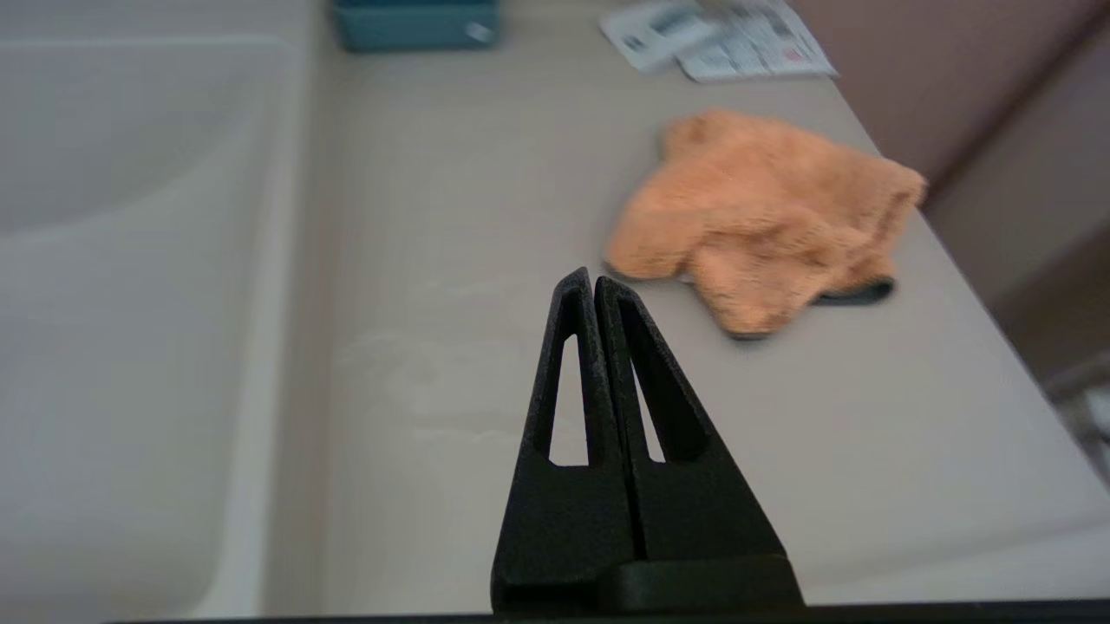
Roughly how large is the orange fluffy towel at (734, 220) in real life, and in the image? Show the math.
Physical size ≈ 14.9 cm
Edge pixels: (641, 187), (892, 277)
Size in pixels = √((892 - 641)² + (277 - 187)²) = 267 px
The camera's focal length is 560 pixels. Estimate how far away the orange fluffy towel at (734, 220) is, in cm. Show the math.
Distance from the camera = focal length · physical size / size in pixels = 560 · 14.9 / 267 = 31.3 cm
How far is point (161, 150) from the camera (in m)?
0.329
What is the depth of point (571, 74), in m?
0.408
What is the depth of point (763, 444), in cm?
27.7
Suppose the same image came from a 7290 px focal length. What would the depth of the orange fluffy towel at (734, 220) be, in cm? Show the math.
Distance from the camera = focal length · physical size / size in pixels = 7290 · 14.9 / 267 = 406.8 cm
